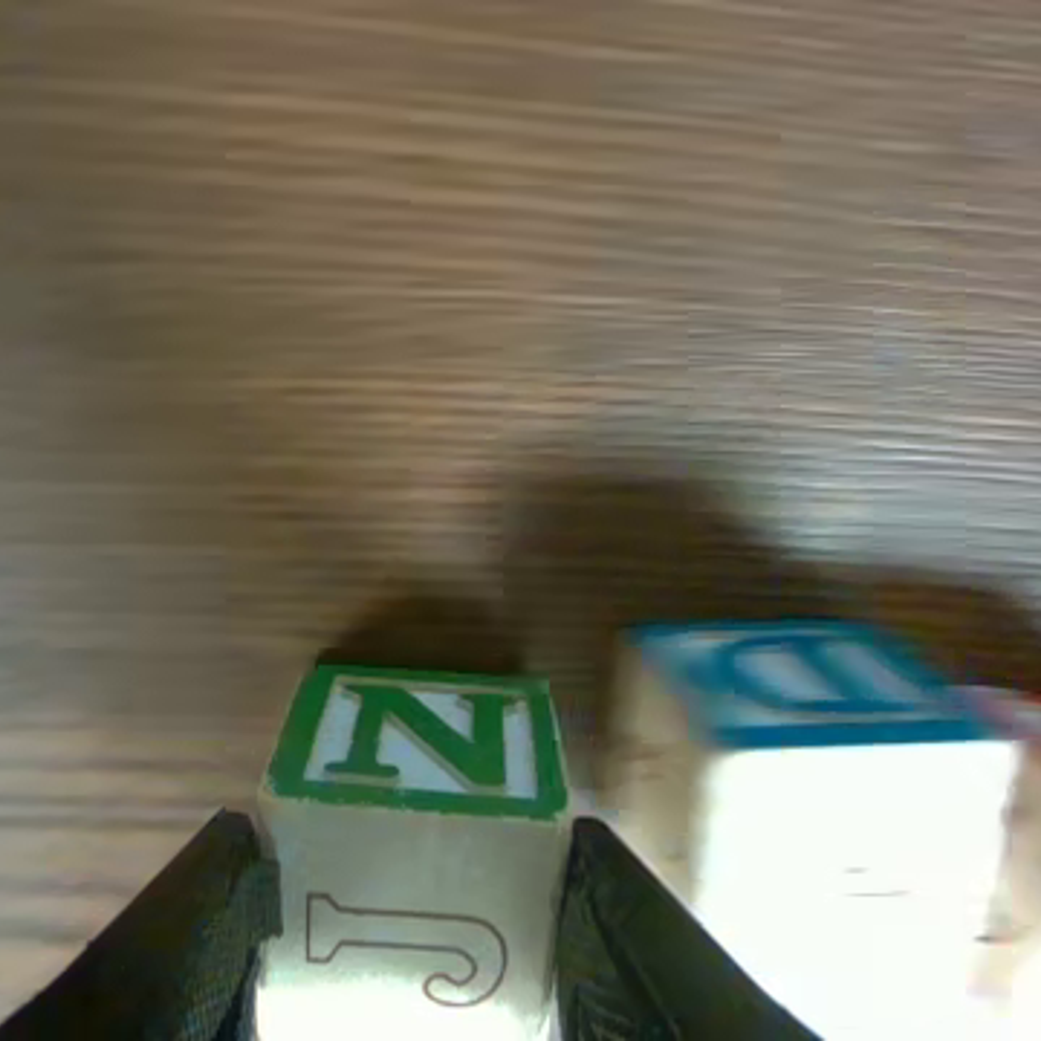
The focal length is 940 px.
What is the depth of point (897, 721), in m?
0.092
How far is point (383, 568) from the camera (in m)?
0.112
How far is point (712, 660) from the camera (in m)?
0.106
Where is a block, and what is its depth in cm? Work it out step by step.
Position in the image: (414, 782)
Opposite edges: (272, 852), (561, 856)
Size in the image = sqrt((561 - 272)^2 + (856 - 852)^2) = 289 px
True size ≈ 2.6 cm
Distance from the camera = focal length * true size / size in the image = 940 * 2.6 / 289 = 8.5 cm
